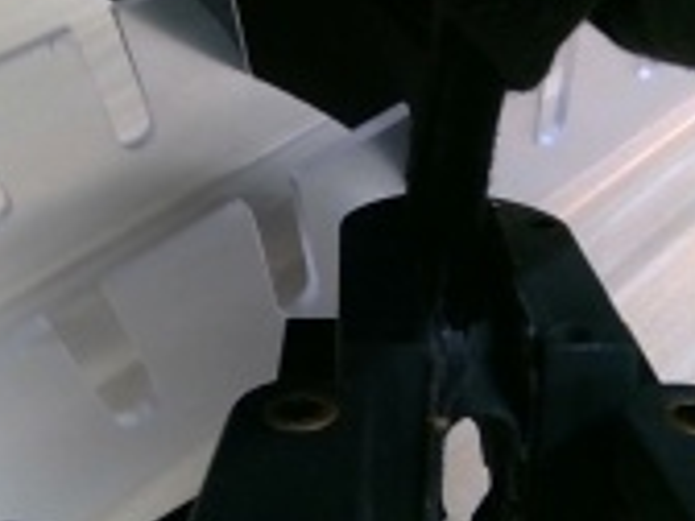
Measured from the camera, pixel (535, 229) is 10.1 centimeters away.
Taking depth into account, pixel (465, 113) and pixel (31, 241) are 15.1 centimeters apart.
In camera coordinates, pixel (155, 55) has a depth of 20.3 centimeters.
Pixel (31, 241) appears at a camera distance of 21.4 centimeters.
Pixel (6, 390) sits 12.6 centimeters from the camera.
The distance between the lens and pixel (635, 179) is 25.5 centimeters.
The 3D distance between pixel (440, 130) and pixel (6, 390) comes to 7.3 centimeters.
